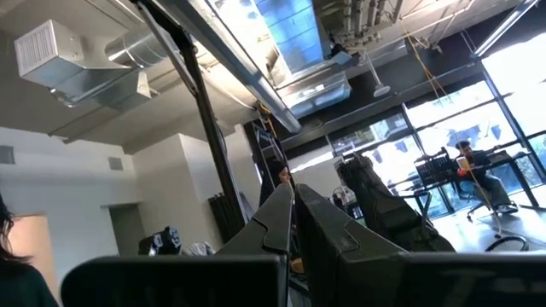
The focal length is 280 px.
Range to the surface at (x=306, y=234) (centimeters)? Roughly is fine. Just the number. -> 9
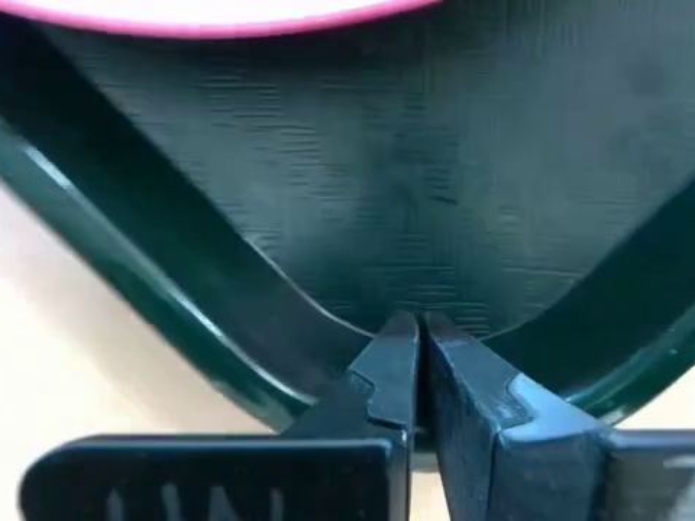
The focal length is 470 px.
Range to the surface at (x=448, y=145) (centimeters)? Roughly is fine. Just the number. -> 13
